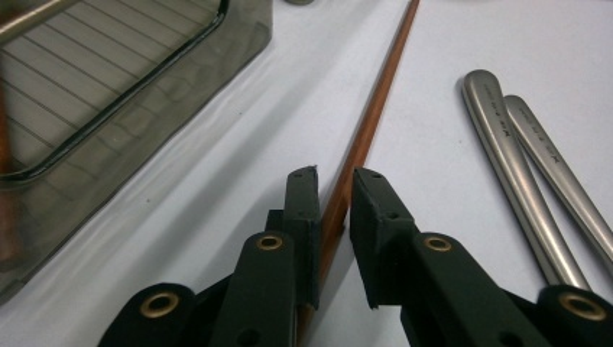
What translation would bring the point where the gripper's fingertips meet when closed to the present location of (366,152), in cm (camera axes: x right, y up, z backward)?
(1.5, 1.6, -1.4)

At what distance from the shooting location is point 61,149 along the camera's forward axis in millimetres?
81

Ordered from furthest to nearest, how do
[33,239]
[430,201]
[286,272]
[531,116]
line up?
[531,116], [430,201], [33,239], [286,272]

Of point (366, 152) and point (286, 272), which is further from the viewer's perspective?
point (366, 152)

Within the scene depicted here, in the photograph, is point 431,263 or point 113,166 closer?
point 431,263

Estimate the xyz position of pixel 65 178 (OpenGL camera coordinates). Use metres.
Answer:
(-0.067, -0.001, -0.087)

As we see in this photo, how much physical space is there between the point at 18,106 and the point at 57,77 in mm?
18

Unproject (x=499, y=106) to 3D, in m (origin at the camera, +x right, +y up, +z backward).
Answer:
(0.085, 0.030, -0.138)

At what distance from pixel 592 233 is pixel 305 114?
119 millimetres

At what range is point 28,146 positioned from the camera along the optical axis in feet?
0.37

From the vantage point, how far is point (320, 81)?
143 millimetres

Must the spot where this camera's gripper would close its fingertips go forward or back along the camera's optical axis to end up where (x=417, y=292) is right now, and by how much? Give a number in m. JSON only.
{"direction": "back", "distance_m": 0.049}

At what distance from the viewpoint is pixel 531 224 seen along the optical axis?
0.12m

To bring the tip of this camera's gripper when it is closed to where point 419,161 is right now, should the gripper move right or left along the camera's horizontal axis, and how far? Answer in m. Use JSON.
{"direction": "right", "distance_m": 0.037}

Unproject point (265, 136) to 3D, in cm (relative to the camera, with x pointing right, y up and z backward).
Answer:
(-1.7, 1.5, -12.7)

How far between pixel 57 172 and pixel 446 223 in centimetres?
12.5

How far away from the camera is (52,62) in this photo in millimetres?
132

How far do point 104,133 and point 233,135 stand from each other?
0.05 meters

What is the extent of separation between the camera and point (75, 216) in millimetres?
98

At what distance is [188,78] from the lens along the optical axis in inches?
4.40

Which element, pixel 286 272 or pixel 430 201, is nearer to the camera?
pixel 286 272

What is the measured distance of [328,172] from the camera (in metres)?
0.12

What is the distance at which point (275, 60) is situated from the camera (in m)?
0.15

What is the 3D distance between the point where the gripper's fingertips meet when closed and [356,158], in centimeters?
1.9

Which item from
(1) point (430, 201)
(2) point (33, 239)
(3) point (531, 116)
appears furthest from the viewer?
(3) point (531, 116)

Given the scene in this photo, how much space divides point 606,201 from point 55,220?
201 mm

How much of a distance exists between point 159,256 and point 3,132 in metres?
0.07
